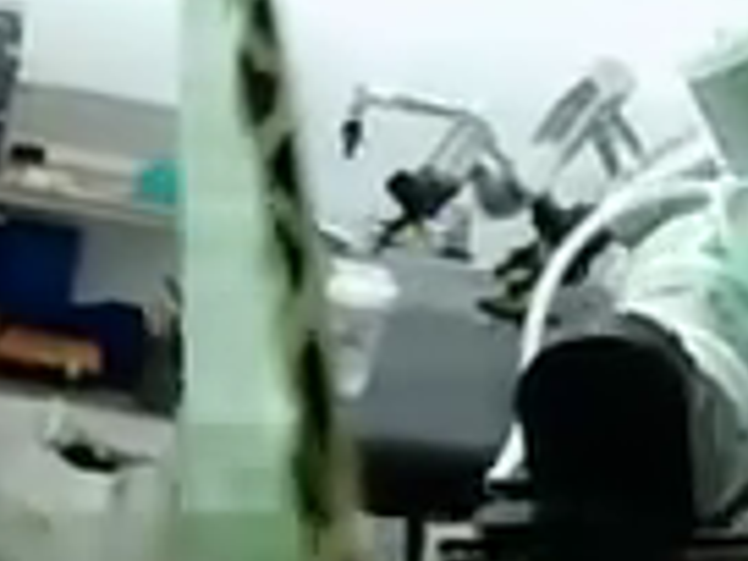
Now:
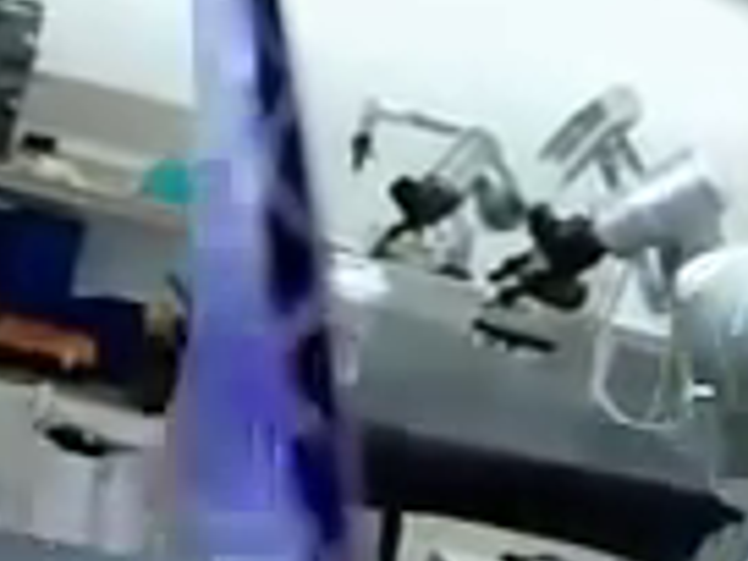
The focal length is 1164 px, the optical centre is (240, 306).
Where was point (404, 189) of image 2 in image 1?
[401, 184]
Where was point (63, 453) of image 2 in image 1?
[75, 470]
